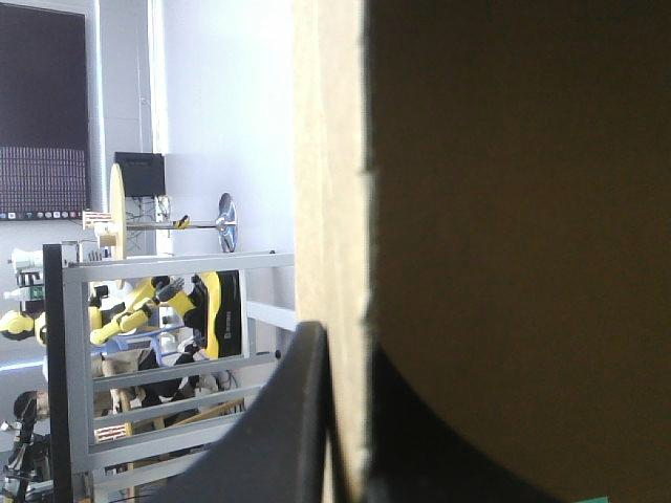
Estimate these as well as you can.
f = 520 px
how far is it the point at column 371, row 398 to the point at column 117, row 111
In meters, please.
about 4.79 meters

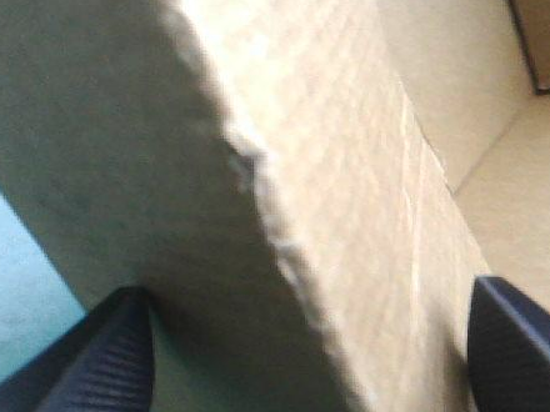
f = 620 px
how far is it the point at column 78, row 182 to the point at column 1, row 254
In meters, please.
about 0.28 meters

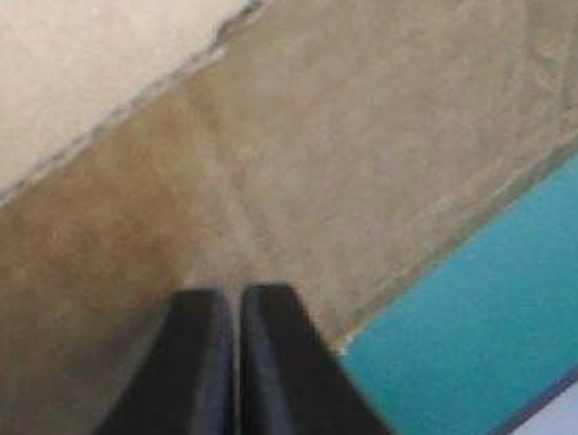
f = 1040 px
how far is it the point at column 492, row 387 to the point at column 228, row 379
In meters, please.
about 0.10 meters

